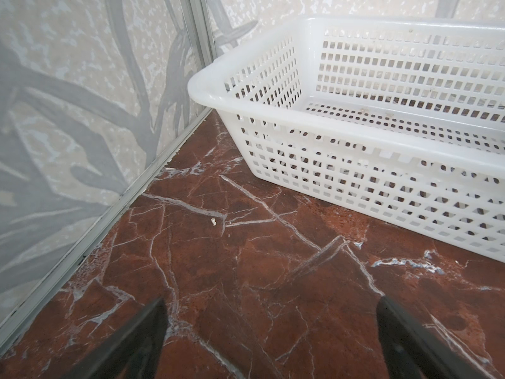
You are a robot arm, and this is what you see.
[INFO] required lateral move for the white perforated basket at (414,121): right
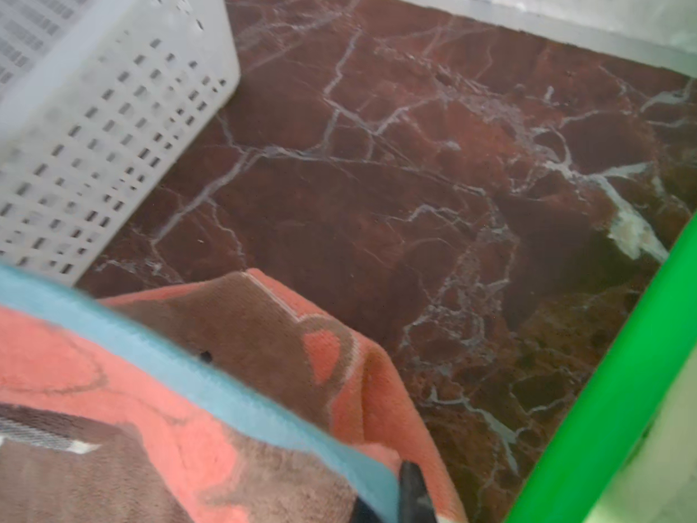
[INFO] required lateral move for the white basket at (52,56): left
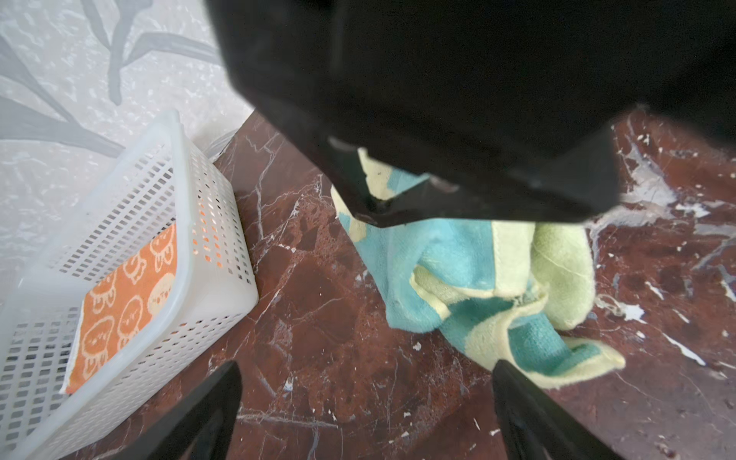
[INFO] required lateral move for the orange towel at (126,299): left
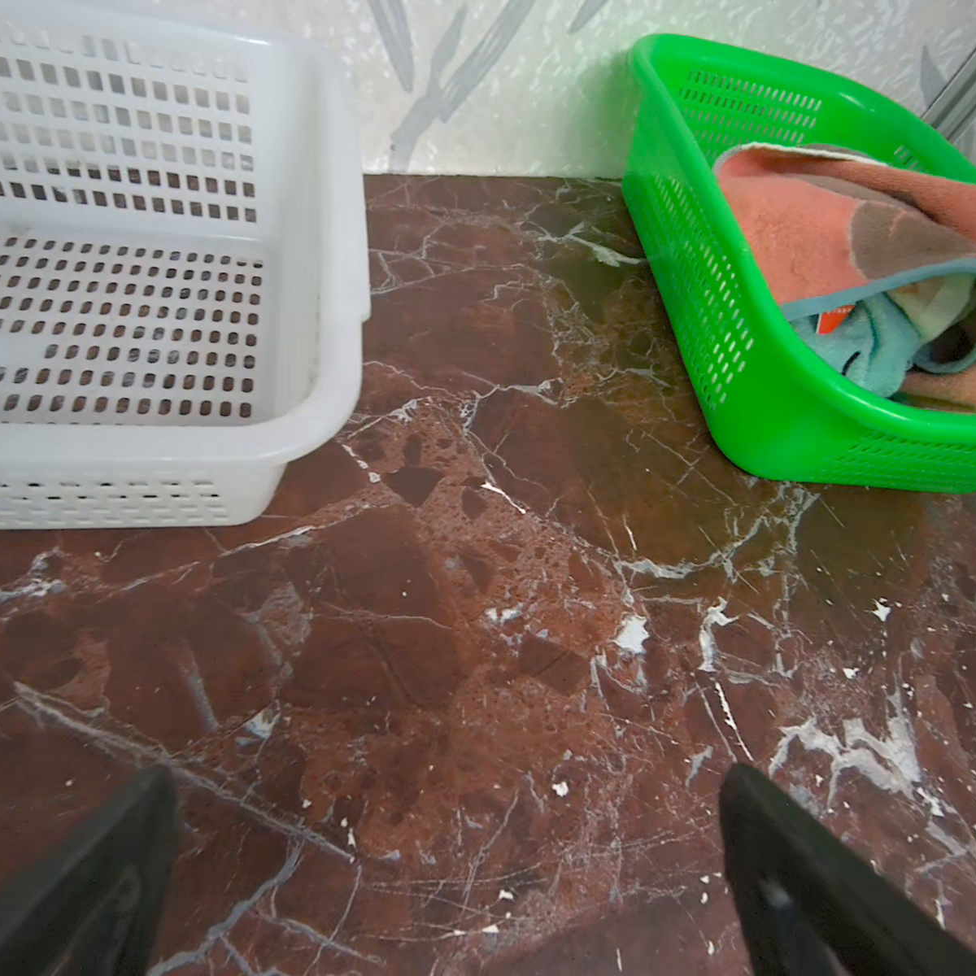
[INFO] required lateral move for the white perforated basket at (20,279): left
